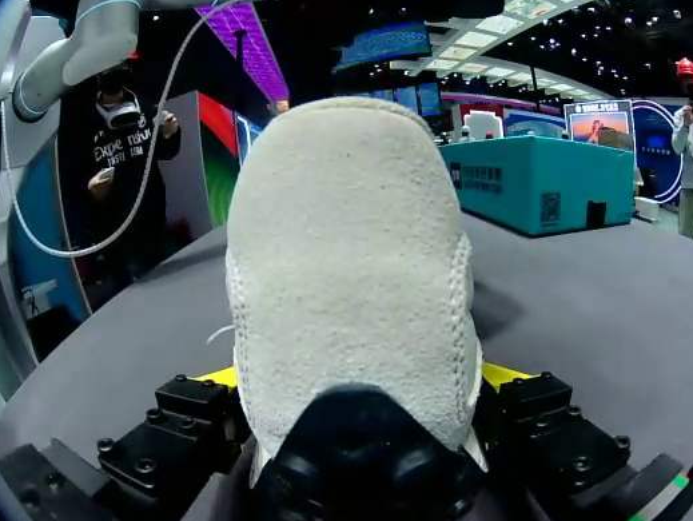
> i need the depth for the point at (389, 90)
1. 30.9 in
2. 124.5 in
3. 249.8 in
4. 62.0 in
3
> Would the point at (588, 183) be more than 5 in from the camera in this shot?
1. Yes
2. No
1
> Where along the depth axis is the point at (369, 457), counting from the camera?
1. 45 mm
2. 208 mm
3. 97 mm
1
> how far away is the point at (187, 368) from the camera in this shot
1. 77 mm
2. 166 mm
2
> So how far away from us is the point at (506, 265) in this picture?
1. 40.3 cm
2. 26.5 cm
2
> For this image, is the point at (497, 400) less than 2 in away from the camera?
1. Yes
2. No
2
